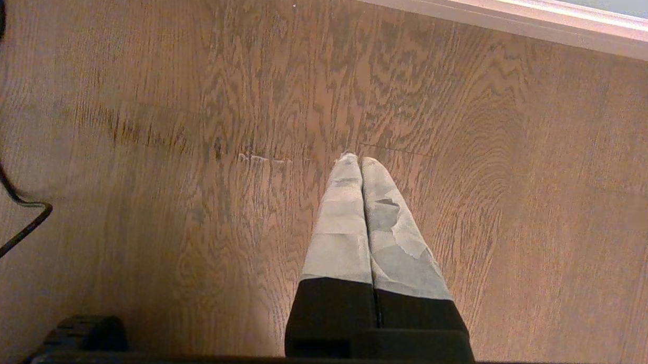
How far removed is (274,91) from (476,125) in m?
0.351

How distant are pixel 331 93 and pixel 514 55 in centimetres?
32.0

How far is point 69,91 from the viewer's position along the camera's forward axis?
55.5 cm

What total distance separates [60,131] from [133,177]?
5.52 inches

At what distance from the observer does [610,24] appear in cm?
48.8

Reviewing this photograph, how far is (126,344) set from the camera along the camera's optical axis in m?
0.584

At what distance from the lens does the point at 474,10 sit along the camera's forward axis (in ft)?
1.720

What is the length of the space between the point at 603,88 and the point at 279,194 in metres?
0.594

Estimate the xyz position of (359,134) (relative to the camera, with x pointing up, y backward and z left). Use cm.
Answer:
(8.1, -57.6, -6.1)

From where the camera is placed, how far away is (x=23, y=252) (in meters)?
0.573

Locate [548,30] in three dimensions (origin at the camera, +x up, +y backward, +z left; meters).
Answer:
(0.249, -0.548, -0.370)

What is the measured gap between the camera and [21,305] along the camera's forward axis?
58.0cm

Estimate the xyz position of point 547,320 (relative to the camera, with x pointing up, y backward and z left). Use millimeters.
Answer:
(-255, -609, -411)

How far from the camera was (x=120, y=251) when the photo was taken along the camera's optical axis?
578 millimetres

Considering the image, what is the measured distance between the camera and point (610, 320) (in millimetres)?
613

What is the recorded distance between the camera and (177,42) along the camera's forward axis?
0.554 meters

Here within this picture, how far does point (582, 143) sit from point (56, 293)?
954 millimetres

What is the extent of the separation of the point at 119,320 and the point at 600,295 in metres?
0.863
